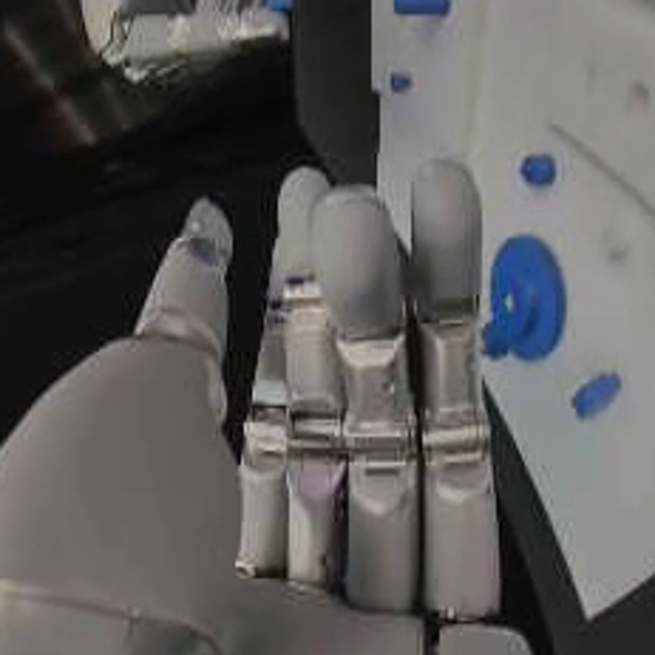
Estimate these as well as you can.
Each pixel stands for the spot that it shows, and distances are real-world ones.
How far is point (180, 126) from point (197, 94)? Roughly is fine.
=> 11 cm
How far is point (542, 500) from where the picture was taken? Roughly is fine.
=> 24 cm
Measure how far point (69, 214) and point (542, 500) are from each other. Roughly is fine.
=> 153 cm
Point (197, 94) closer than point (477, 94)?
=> nope
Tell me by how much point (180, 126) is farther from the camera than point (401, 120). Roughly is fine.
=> 80 cm
